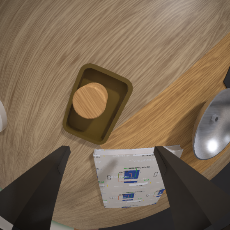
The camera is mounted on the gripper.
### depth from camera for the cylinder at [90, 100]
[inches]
4.8 inches

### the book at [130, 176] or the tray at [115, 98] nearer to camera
the tray

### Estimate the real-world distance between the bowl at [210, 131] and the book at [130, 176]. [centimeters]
20.0 centimeters

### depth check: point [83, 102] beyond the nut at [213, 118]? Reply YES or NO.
NO

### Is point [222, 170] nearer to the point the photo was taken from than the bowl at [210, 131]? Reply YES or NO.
NO

